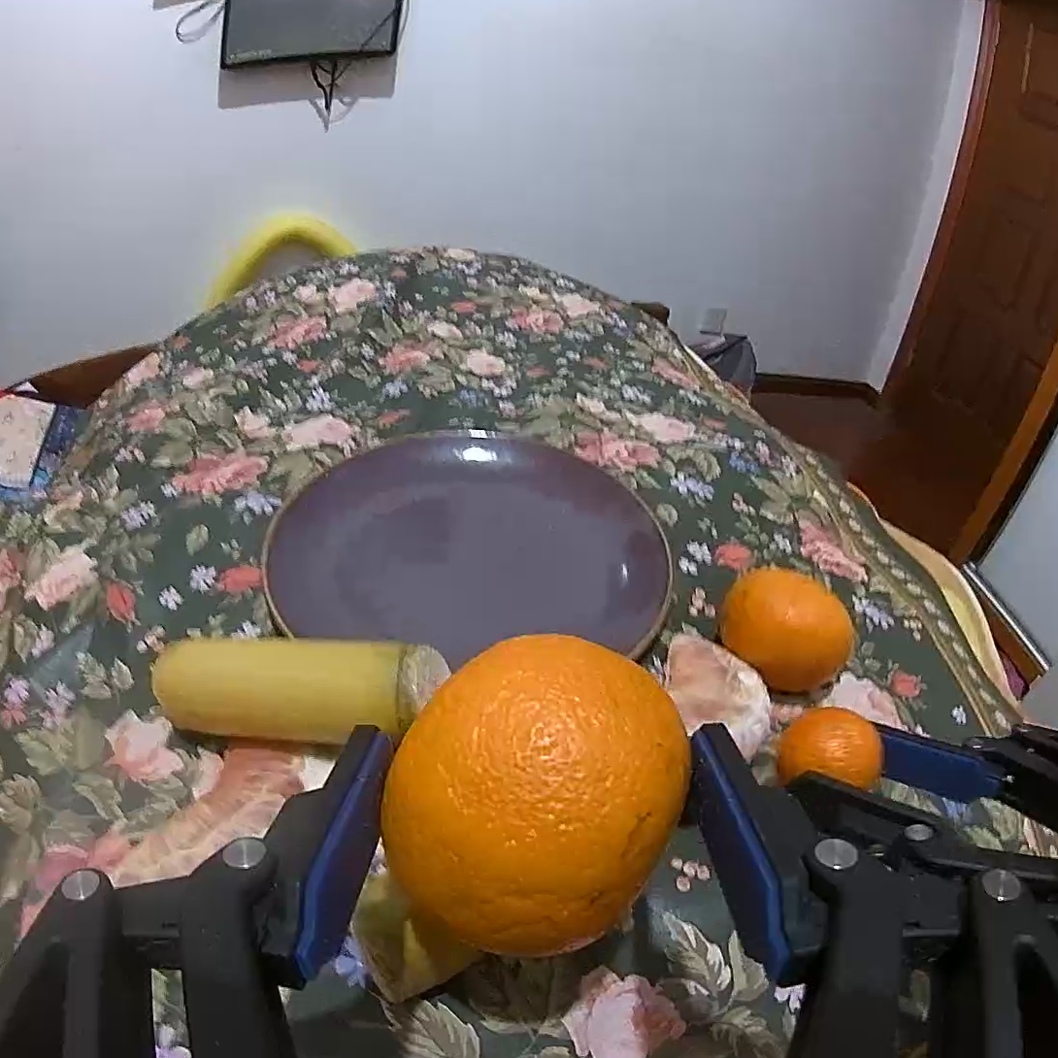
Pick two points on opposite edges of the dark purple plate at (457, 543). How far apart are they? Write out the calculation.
Real size ≈ 19.7 cm
Edge pixels: (264, 563), (663, 536)
Size in pixels = √((663 - 264)² + (563 - 536)²) = 400 px
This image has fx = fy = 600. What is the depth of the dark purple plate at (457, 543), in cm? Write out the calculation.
Depth = focal length · real size / size in pixels = 600 · 19.7 / 400 = 29.6 cm
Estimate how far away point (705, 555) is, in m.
0.32
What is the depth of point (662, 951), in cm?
15.7
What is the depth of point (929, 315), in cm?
171.9
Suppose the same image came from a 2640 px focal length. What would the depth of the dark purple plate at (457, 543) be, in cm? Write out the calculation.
Depth = focal length · real size / size in pixels = 2640 · 19.7 / 400 = 130.0 cm
